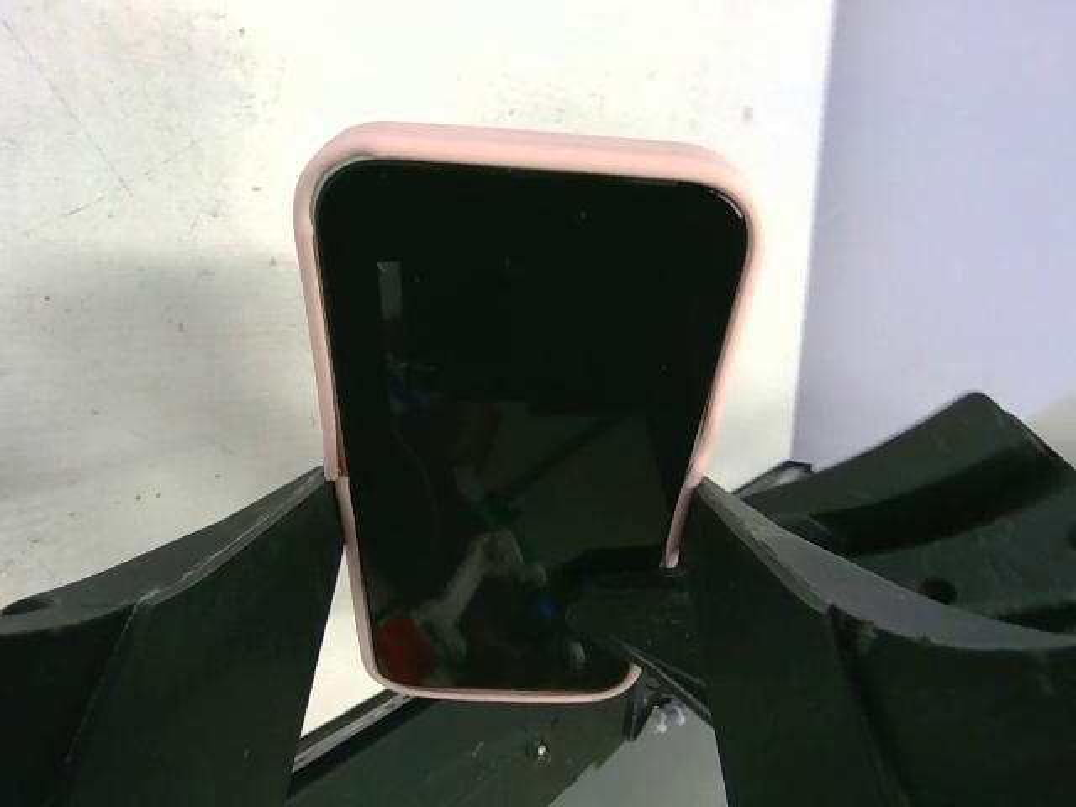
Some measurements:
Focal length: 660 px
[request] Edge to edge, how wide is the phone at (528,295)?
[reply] Roughly 2.9 in.
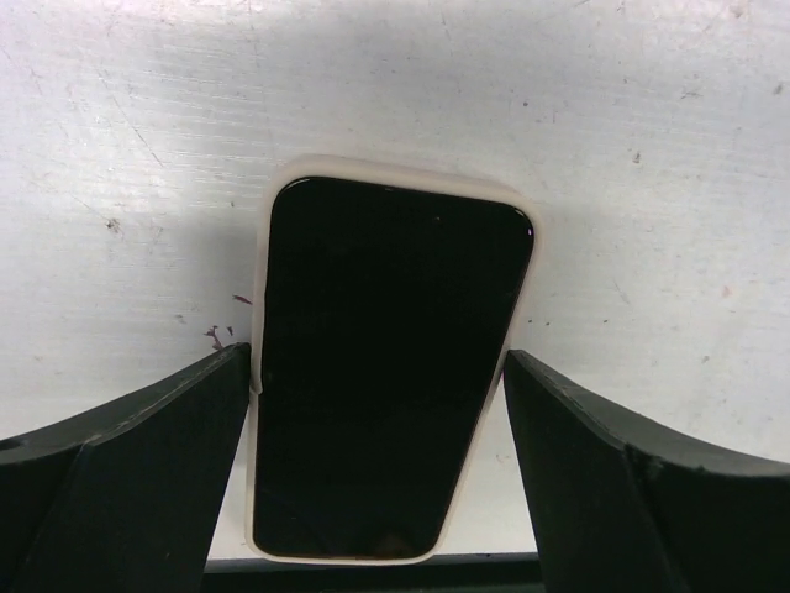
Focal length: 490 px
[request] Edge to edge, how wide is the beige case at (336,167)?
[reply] Roughly 3.0 in.
